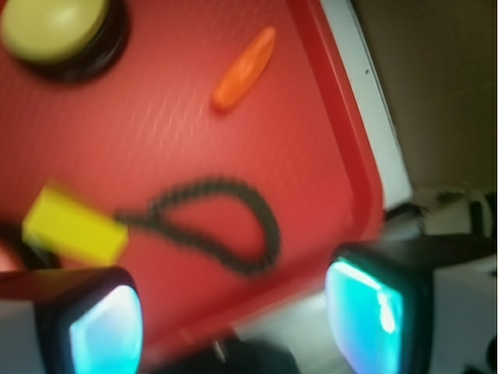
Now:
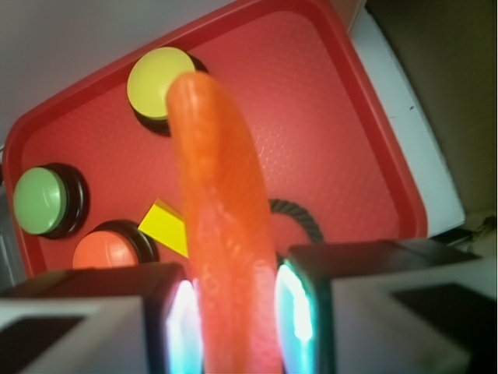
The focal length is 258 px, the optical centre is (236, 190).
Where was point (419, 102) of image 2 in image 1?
[374, 66]
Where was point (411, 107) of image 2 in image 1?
[366, 71]
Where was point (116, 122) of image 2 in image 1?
out of view
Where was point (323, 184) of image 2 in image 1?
[275, 157]
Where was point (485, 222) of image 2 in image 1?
[437, 197]
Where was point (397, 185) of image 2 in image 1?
[354, 159]
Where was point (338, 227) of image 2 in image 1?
[291, 207]
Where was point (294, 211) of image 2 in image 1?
[242, 190]
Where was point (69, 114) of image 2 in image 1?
out of view
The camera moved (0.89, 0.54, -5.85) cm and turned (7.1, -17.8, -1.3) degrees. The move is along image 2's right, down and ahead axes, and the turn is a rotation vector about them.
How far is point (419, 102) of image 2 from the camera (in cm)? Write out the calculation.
In image 1: (374, 66)
Lens distortion: too large to triangulate
Depth by eye ≈ 24.1 cm
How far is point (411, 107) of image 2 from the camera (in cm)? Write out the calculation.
In image 1: (366, 71)
Lens distortion: too large to triangulate
Depth by eye ≈ 24.4 cm
